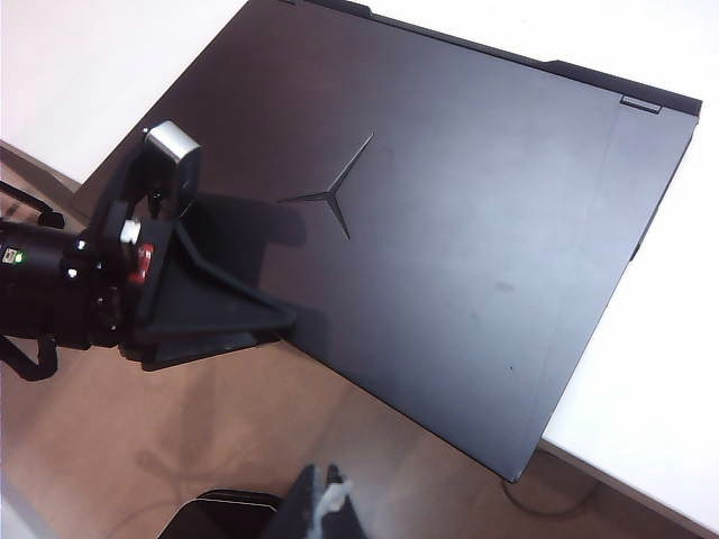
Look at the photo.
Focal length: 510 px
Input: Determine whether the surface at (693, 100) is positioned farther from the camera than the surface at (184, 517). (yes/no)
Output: no
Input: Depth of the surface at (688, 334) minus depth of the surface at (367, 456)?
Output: approx. -71.6 centimeters
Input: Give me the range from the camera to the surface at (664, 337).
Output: approx. 28.1 centimeters
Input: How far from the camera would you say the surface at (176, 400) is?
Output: approx. 112.8 centimeters
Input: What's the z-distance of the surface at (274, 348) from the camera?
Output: approx. 113.3 centimeters
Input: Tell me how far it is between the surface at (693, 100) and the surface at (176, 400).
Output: approx. 109.2 centimeters
